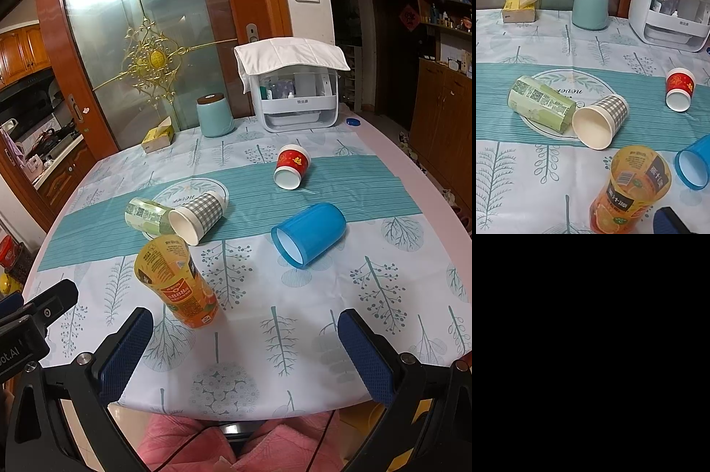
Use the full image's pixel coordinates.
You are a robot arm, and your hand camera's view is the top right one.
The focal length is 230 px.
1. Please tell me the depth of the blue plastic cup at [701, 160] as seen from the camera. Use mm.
333
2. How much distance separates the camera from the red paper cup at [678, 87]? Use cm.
46.6
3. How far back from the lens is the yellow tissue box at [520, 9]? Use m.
0.653
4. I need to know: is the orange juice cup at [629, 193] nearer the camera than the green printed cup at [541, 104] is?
yes
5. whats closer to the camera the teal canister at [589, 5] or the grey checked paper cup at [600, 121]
grey checked paper cup
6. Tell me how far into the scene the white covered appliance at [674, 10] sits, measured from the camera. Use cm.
63.2
